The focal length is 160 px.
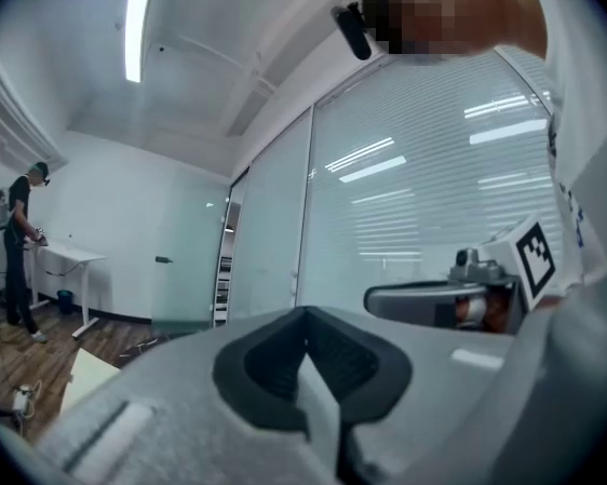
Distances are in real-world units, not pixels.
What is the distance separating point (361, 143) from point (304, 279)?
0.685 metres

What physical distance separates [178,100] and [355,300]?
3248 mm

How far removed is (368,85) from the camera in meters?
0.619

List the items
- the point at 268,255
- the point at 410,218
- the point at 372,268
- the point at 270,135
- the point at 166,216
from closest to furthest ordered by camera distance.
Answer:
the point at 410,218 → the point at 372,268 → the point at 268,255 → the point at 270,135 → the point at 166,216

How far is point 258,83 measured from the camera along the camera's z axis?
4.629 feet

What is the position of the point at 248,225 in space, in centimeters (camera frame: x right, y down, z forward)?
(-49.5, -15.3, 142.4)

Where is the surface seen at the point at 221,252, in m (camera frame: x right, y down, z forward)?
(-1.198, 0.159, 2.248)

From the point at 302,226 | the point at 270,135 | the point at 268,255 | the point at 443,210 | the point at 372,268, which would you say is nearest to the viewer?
the point at 443,210

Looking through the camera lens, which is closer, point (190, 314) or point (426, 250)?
point (426, 250)

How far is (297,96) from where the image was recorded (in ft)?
3.719

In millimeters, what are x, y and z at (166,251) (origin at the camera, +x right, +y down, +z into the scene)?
(-1736, 145, 1711)

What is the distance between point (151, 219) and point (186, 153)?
1111mm

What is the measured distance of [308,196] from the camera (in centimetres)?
84.1

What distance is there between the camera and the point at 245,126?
2279 millimetres

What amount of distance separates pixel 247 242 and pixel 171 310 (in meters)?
1.573

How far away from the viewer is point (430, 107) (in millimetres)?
404

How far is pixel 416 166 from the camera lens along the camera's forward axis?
45.9 centimetres

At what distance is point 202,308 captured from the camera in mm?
2000

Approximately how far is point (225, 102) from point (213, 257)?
232.3 centimetres

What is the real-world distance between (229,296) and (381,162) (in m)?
1.680

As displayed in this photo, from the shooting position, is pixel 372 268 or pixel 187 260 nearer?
pixel 372 268

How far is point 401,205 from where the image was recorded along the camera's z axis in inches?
19.44

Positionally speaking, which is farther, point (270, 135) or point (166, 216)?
point (166, 216)
